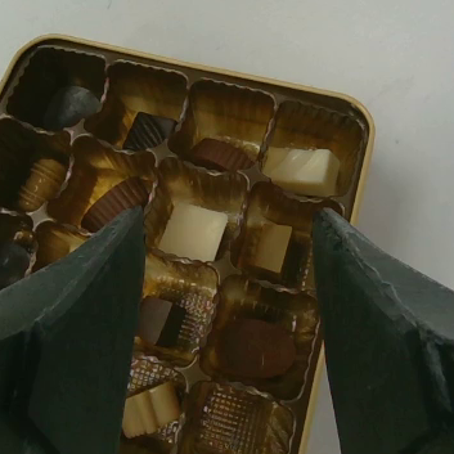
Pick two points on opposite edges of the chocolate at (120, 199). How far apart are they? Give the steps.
Physical size ≈ 3.5 cm
Edges: (81, 222), (146, 185)
Size in pixels = √((146 − 81)² + (222 − 185)²) = 75 px
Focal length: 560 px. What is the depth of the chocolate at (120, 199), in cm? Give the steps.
Distance = focal length × physical size ÷ size in pixels = 560 × 3.5 ÷ 75 = 26.1 cm
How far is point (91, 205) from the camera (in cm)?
26.8
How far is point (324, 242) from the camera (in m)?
0.13
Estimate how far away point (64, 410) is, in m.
0.08
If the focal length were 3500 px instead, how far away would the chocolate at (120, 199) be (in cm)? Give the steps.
Distance = focal length × physical size ÷ size in pixels = 3500 × 3.5 ÷ 75 = 163.3 cm
